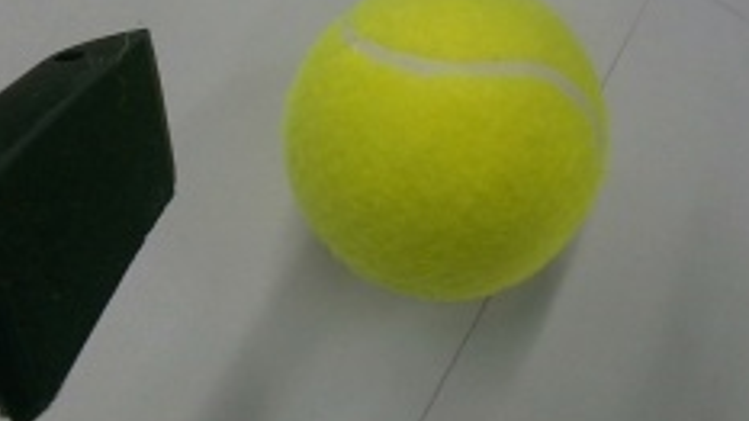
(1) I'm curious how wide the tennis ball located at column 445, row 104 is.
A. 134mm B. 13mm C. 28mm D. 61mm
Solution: D
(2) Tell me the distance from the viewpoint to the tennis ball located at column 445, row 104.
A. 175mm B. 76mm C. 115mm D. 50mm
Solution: C
